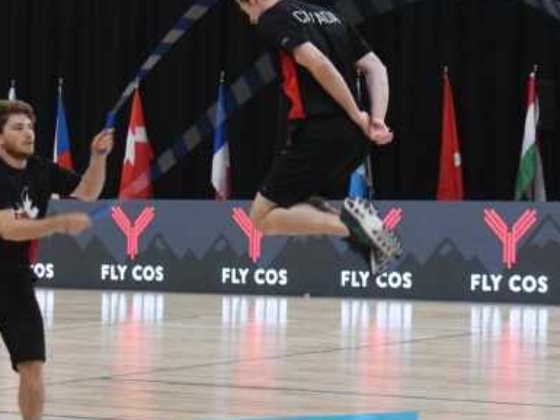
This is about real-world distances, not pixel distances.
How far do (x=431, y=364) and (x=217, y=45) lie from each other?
1211cm

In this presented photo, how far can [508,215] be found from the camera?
19086 mm

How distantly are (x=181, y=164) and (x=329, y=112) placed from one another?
677 inches

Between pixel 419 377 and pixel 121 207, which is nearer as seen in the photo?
pixel 419 377

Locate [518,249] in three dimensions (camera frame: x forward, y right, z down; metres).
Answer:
(19.06, 2.66, 0.44)

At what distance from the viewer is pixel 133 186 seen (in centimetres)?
2322

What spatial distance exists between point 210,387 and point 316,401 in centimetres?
108

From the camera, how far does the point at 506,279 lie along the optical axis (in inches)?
754

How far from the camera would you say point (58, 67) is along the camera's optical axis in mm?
25670

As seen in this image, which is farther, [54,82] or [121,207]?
[54,82]

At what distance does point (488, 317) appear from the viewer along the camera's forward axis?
17226mm

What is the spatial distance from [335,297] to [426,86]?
4.08m

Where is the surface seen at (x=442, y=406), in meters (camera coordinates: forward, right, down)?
(10.36, 0.98, 1.19)

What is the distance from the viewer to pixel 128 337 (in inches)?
595

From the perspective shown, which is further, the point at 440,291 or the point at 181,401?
the point at 440,291

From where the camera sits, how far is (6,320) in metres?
7.82

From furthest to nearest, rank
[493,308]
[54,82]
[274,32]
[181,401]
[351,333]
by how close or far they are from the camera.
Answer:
1. [54,82]
2. [493,308]
3. [351,333]
4. [181,401]
5. [274,32]

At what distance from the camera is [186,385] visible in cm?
1154

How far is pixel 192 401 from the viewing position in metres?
10.7

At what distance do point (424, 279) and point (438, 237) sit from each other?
52cm

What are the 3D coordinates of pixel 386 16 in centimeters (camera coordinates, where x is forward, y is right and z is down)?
(2315, 144, -262)

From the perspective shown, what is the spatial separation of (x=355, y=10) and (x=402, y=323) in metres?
8.02

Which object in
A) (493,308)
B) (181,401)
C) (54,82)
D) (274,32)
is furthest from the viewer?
(54,82)
